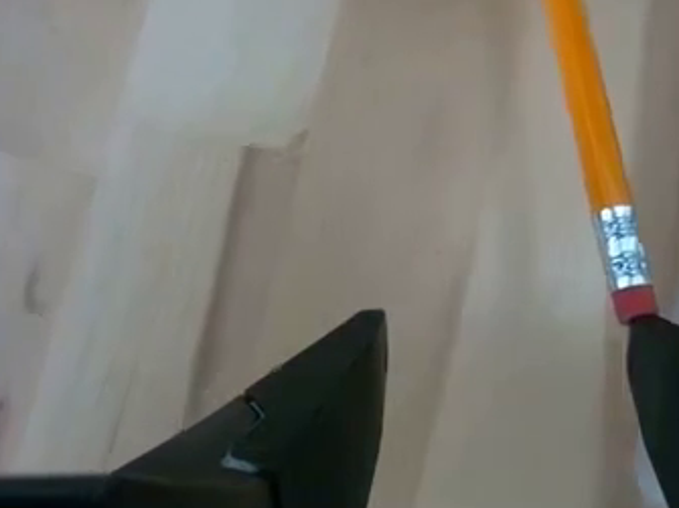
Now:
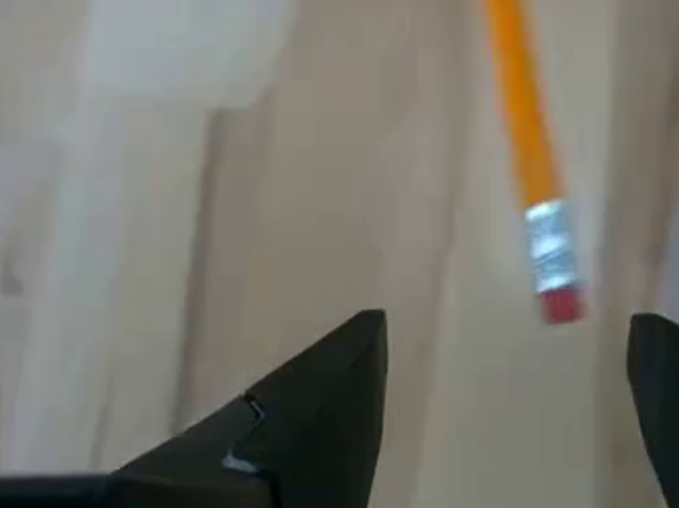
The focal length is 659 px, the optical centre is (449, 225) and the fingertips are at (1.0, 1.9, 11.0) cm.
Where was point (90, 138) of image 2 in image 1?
[121, 166]
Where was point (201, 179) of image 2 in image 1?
[230, 211]
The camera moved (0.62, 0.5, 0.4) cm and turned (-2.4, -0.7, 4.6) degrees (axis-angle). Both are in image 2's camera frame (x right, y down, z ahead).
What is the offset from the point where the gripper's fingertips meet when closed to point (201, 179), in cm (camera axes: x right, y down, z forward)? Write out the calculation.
Match in image 1: (230, 211)
Lens distortion: small
Corrected for the turn = (230, 211) rotated by (2.4, 0.7, -4.6) degrees = (237, 201)
Disparity in x = 237 - 201 = 36 px
Pixels from centre = 237 - 449 = -212 px
Depth = (focal length * move right - pixels from centre * move ahead) / disparity = (659 * 0.62 - (-212) * 0.4) / 36 = (408.58 - (-84.8)) / 36 = 493.38 / 36 = 13.7 cm
Right of the camera = (x - centre x) * depth / focal length = (201 - 449) * 13.7 / 659 = -5.2 cm
Down from the camera = (y - centre y) * depth / focal length = (179 - 225) * 13.7 / 659 = -1.0 cm
Offset = (right, down, depth) - fingertips = (-5.2, -1.0, 13.7) - (1.0, 1.9, 11.0) = (-6.2, -2.9, 2.7) cm
Between the fingers? no
